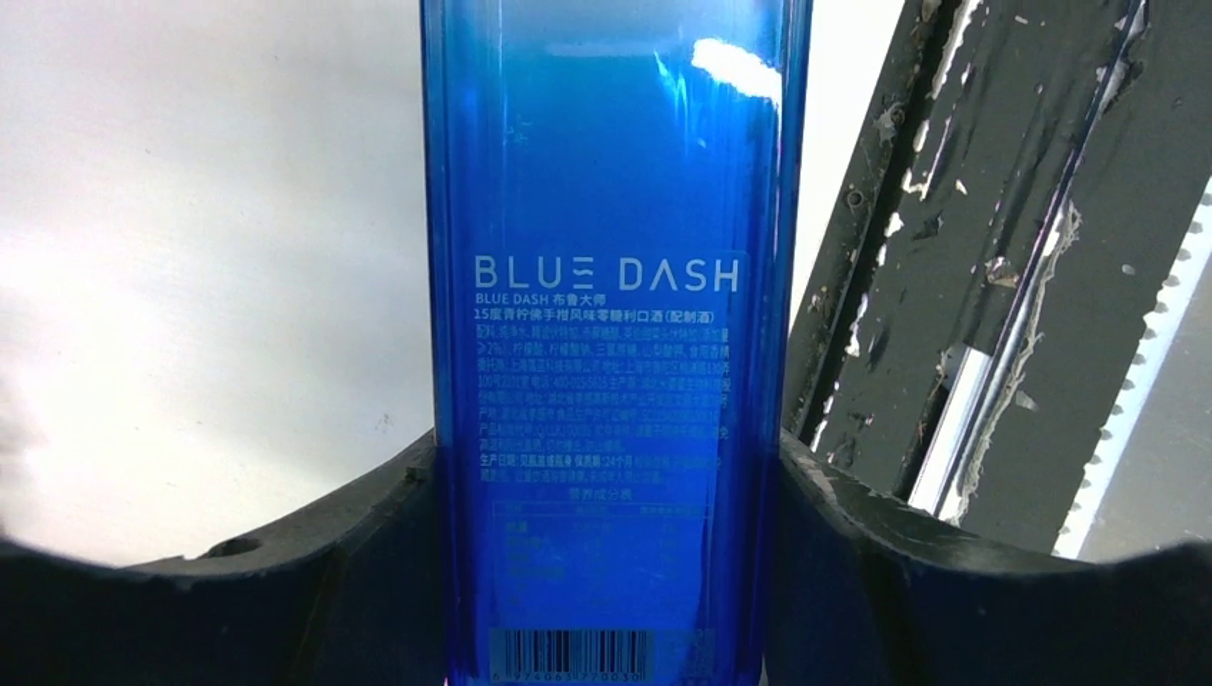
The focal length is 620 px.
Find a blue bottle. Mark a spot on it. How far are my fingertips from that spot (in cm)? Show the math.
Where the fingertips would meet: at (607, 422), depth: about 14.9 cm
Blue bottle: at (616, 106), depth: about 9.3 cm
Forward = object depth - fingertip depth = 9.3 - 14.9 = -5.6 cm
Right of the fingertips: about 0.2 cm
Down from the fingertips: about -5.5 cm
Straight-line distance = sqrt(forward^2 + right^2 + down^2) = sqrt((-5.6)^2 + 0.2^2 + (-5.5)^2) = 7.9 cm
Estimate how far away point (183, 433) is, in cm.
24.1
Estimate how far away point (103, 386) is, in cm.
23.7
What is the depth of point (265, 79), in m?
0.220
